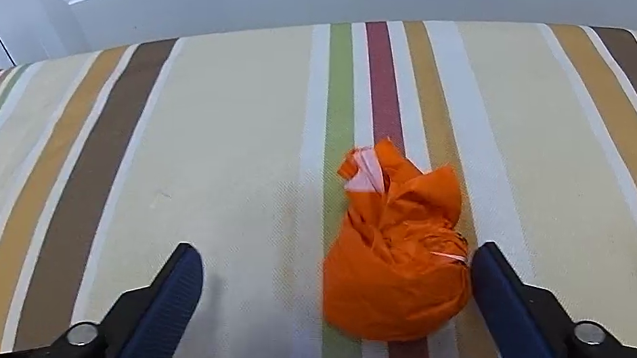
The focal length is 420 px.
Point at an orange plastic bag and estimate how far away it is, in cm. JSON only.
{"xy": [395, 271], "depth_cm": 9.7}
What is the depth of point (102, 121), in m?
0.196
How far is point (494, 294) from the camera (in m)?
0.095
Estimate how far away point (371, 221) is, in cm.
11.1
